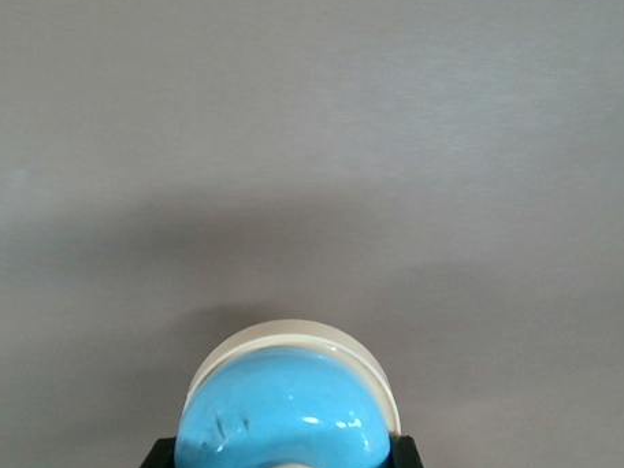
Please report the distance between the lens and the spot at (x=126, y=11). Answer in a sentence. The camera sees the spot at (x=126, y=11) at a depth of 218 mm.
Let me check the distance from the spot at (x=43, y=23) to the spot at (x=163, y=366). Answer in a sentence. distance from the spot at (x=43, y=23) to the spot at (x=163, y=366) is roughly 150 mm
Depth of the spot at (x=123, y=152) from the viewer? Answer in a sentence. The photo places the spot at (x=123, y=152) at a depth of 224 mm.
